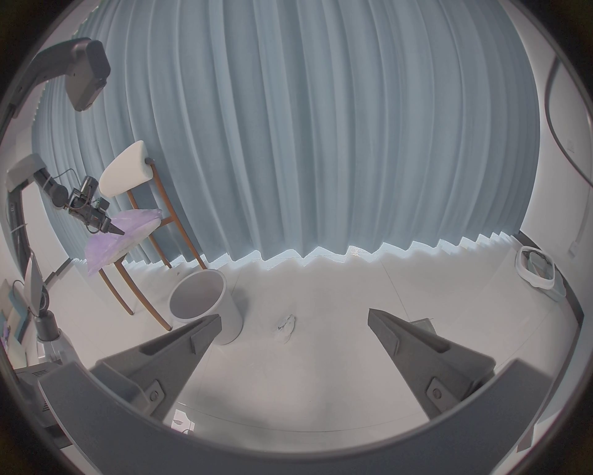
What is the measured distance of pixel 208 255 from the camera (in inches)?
37.25

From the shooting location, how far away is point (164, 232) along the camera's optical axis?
2.940 ft

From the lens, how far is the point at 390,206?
735 mm

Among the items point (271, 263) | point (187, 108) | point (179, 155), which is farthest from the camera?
point (271, 263)

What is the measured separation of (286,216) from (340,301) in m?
0.495

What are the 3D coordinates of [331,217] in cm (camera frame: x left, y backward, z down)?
(-17.9, -79.0, -10.4)

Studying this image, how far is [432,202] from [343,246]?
56.5 centimetres

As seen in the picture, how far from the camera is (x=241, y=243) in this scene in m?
0.920

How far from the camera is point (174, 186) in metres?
0.675

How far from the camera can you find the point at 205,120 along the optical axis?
53.4cm

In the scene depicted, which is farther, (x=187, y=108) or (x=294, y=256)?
(x=294, y=256)

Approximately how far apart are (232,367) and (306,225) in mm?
693

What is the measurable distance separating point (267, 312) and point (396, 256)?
0.760 metres

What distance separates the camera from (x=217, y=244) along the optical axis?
0.960 m

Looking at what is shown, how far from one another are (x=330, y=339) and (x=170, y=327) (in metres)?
0.725

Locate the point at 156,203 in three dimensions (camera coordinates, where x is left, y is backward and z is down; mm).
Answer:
(844, -765, -209)

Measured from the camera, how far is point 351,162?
0.606m

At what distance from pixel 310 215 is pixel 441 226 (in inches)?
32.30

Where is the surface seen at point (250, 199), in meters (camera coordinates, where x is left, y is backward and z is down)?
(0.206, -0.695, -0.171)

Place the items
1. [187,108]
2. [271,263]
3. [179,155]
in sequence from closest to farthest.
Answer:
[187,108] < [179,155] < [271,263]

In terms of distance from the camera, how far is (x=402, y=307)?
570 mm

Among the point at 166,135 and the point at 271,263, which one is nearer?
the point at 166,135
